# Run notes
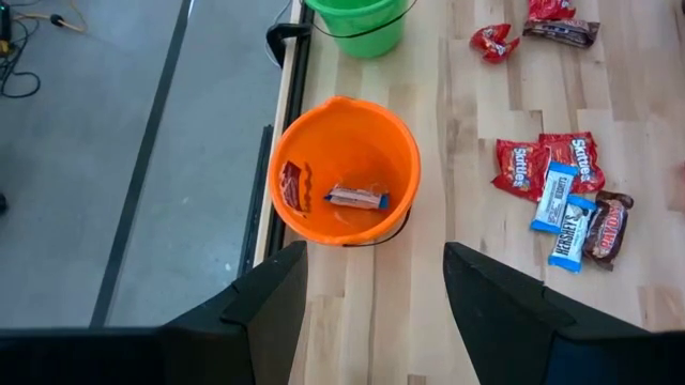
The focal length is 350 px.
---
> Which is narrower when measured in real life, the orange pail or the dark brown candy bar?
The dark brown candy bar
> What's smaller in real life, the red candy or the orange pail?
The red candy
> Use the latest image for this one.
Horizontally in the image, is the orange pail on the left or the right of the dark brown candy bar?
Left
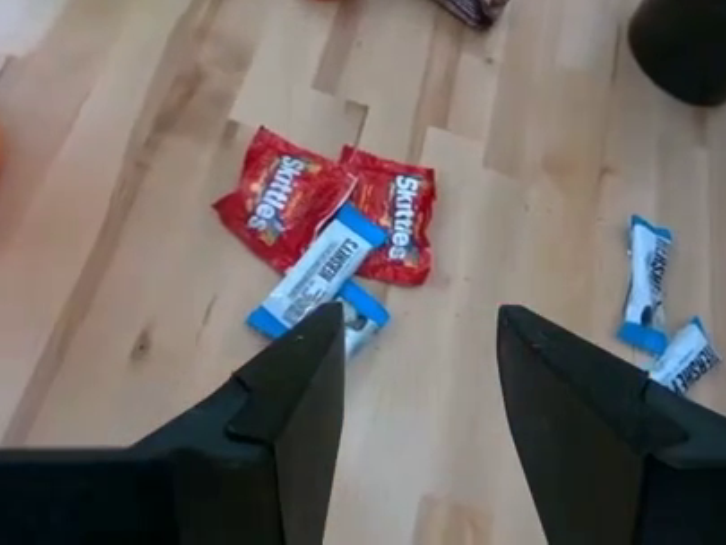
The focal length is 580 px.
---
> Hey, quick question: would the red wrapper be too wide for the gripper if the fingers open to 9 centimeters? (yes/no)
No
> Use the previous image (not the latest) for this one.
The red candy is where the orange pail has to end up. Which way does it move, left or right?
Right
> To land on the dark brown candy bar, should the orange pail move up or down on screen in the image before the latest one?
Down
